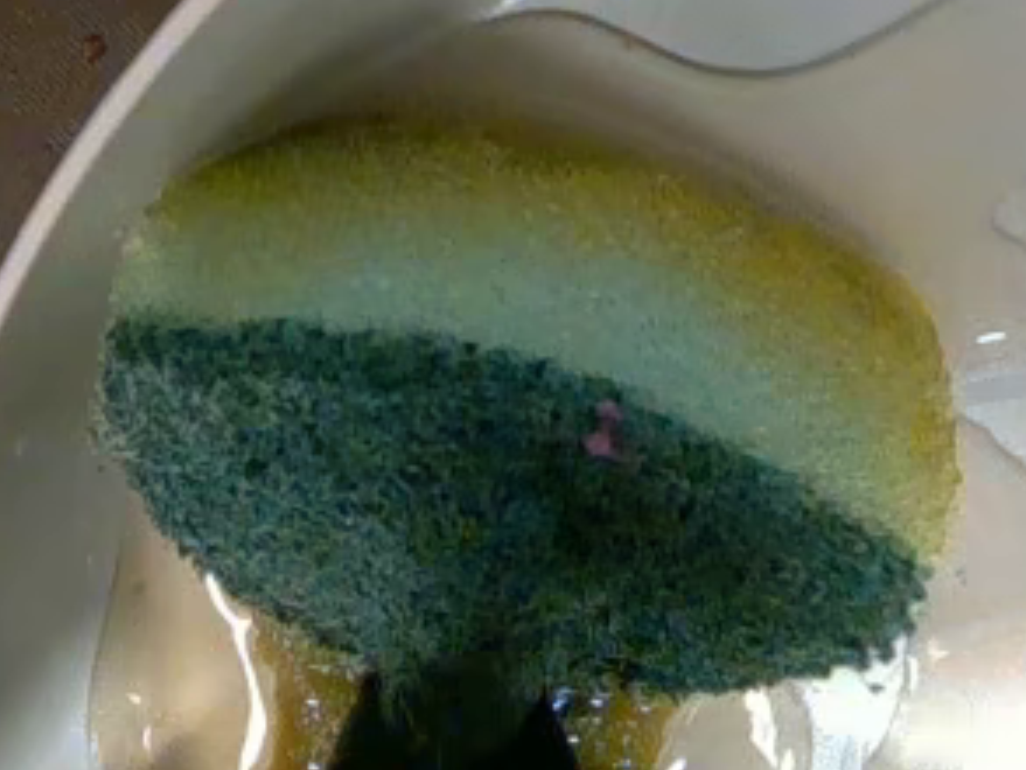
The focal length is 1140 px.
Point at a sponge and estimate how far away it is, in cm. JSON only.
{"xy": [527, 400], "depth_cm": 7.4}
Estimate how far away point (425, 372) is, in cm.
7.4
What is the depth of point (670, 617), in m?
0.08
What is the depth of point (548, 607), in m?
0.08
